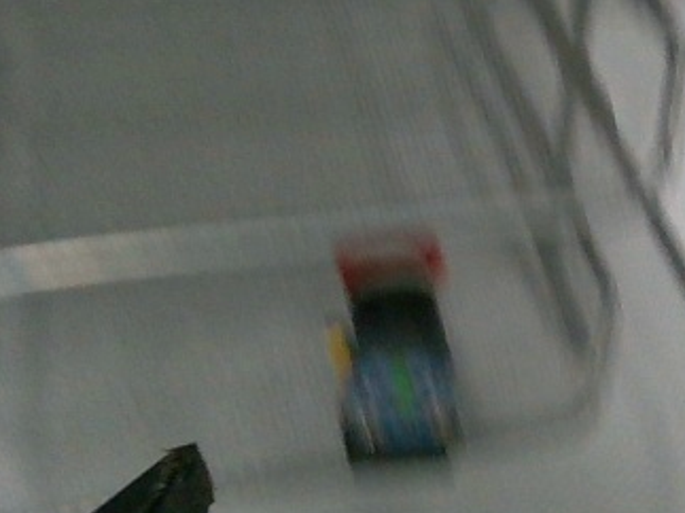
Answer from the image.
1. What distance is the blurred button at (395,361) from the robot's fingertips? I need it in cm. Return JSON.
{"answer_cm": 17.5}
